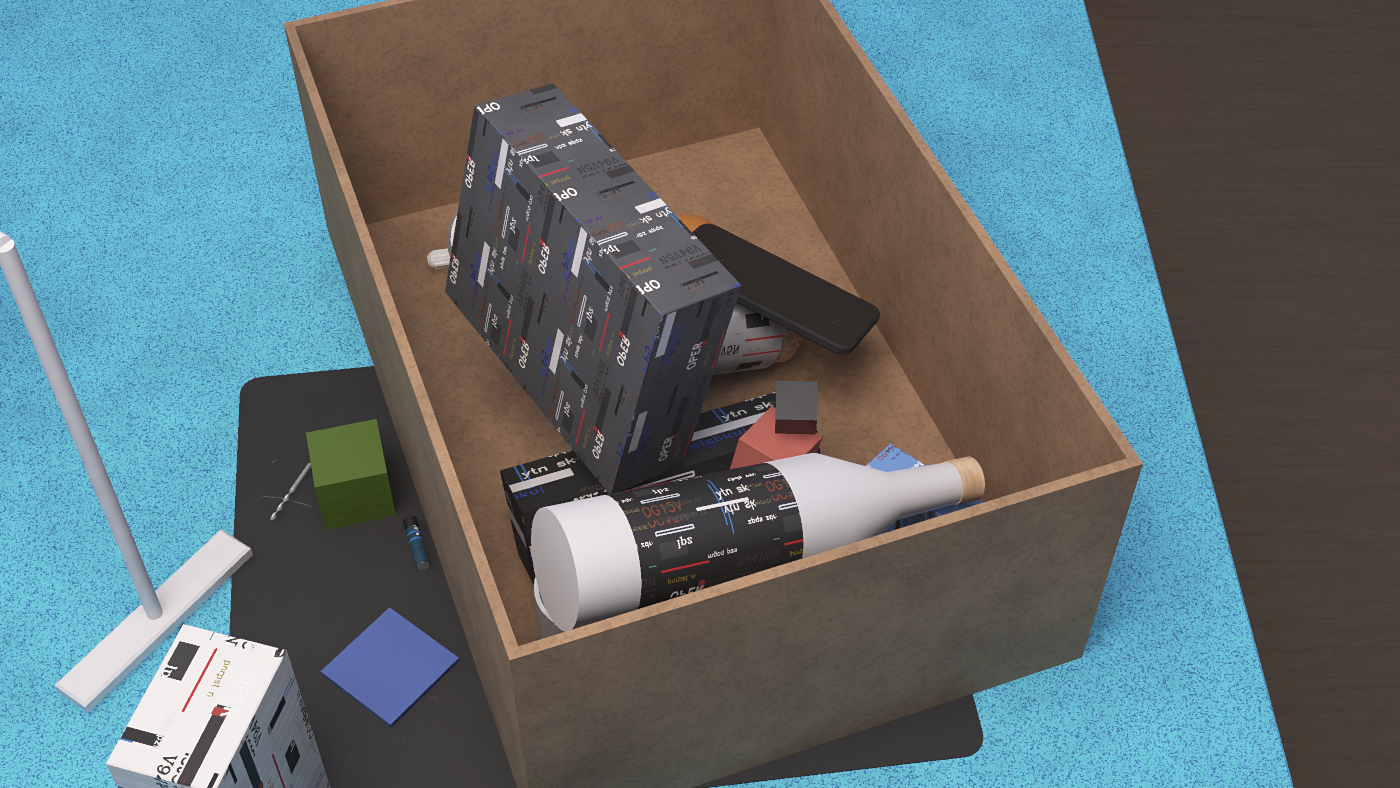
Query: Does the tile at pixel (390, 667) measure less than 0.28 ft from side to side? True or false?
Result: true
